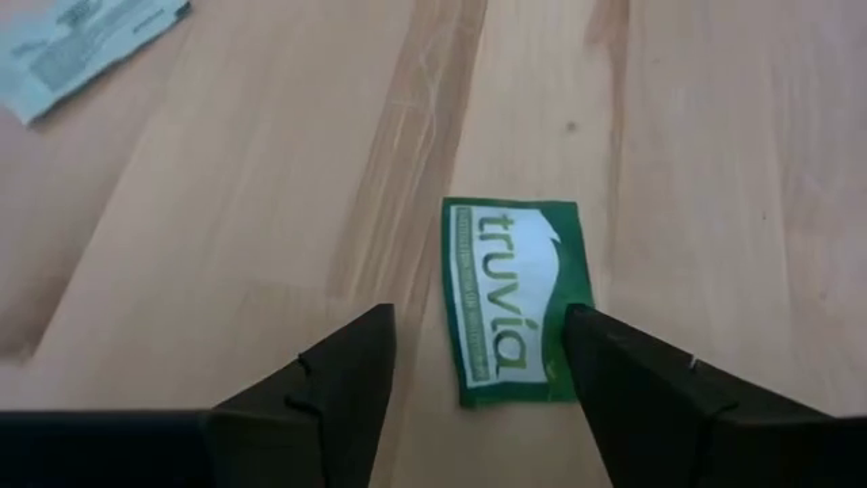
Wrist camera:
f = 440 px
Checking: how far is the Truvia sachet from my camera right now? Use a full sentence.
The picture puts the Truvia sachet at a depth of 0.103 metres.
From the wrist camera's point of view, how high or low is the Truvia sachet relative to the gripper's aim? Use a full sentence.
According to the wrist camera, the Truvia sachet sits relative to the claw's center line at 0.006 metres up.
If I wanted my jaws lined up with the Truvia sachet, how far would I slide sideways? Use a full sentence.
The left/right gap between the gripper fingers and the Truvia sachet measures 0.009 metres right.
